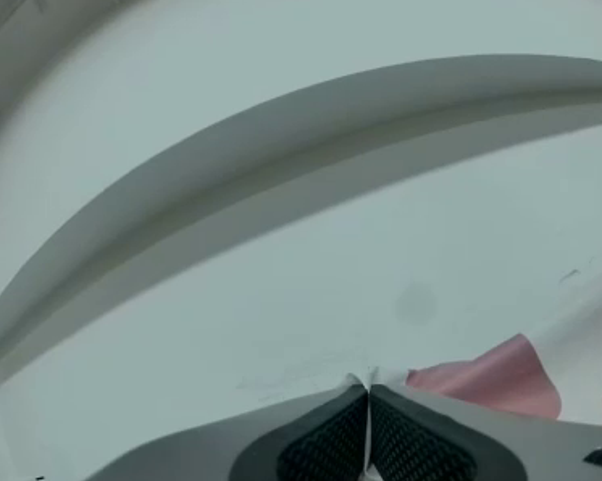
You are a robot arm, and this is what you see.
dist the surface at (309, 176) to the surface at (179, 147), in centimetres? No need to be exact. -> 25 centimetres.
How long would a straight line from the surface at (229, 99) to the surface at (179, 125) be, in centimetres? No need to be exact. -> 10 centimetres.
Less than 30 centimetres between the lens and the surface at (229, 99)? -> No.
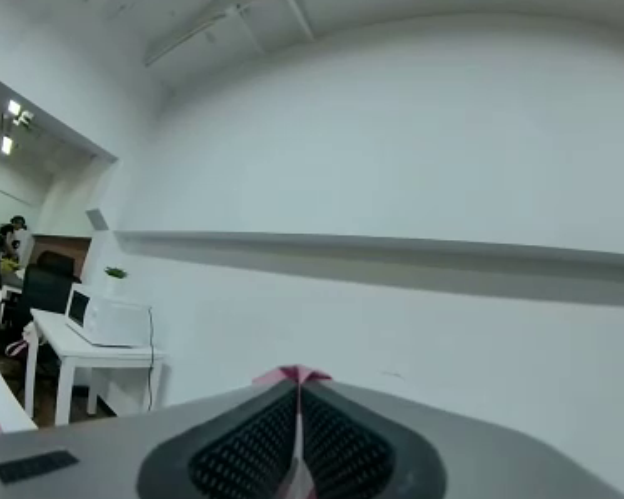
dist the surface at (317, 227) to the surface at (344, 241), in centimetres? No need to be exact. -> 12 centimetres.
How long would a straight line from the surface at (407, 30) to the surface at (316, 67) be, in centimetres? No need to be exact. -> 63 centimetres.
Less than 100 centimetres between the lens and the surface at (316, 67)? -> No.
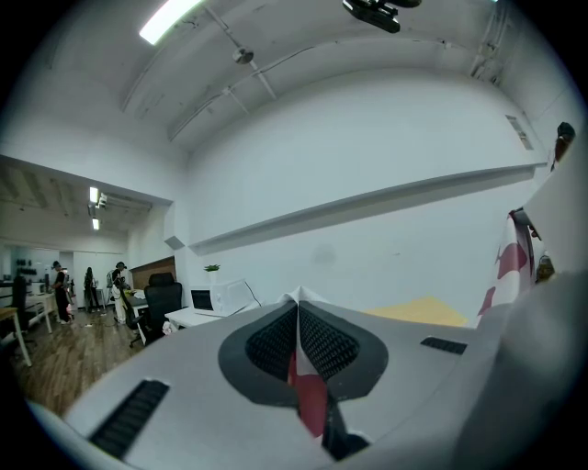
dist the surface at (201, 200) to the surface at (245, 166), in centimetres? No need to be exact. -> 77 centimetres.
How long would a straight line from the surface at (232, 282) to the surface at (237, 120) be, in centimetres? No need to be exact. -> 205 centimetres.
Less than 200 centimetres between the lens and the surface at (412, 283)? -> Yes.
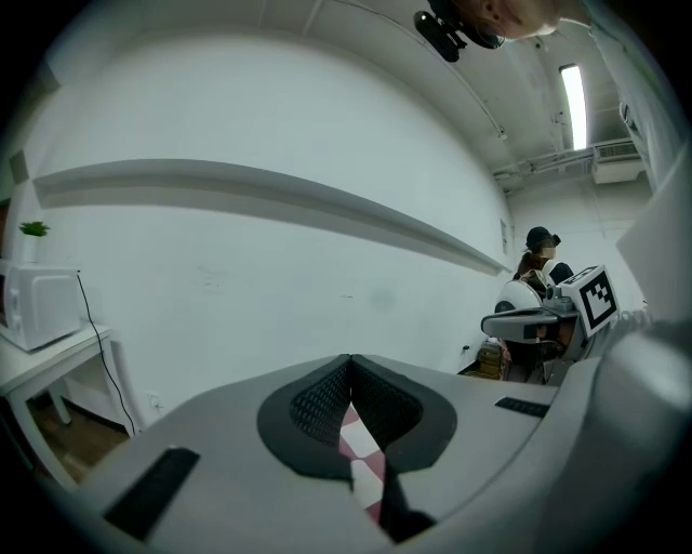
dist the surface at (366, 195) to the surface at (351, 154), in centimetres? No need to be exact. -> 23 centimetres.
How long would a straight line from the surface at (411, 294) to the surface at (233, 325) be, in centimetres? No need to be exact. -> 108 centimetres.
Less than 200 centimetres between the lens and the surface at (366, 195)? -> Yes.
